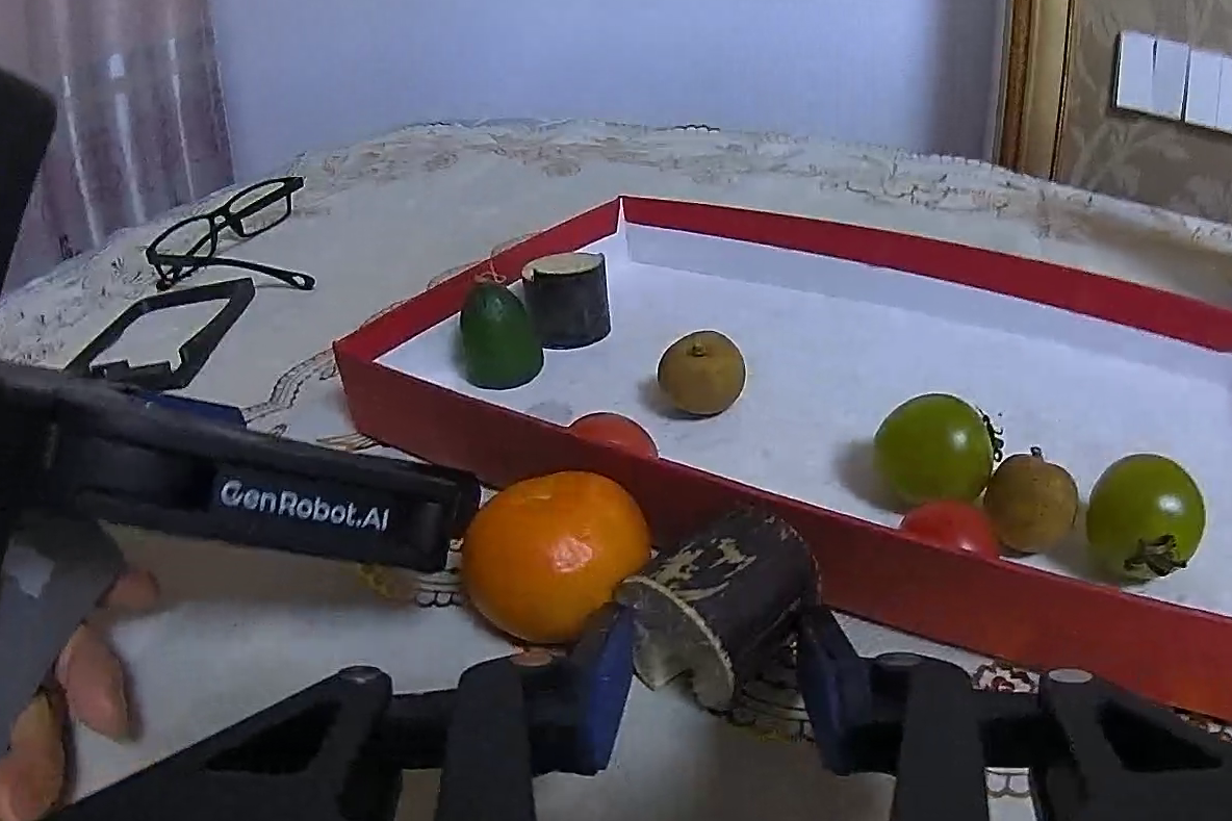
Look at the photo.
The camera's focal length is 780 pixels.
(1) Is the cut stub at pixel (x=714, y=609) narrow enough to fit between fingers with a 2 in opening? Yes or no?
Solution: yes
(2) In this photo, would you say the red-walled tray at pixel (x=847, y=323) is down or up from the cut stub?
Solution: up
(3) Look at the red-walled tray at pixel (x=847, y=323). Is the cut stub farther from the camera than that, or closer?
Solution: closer
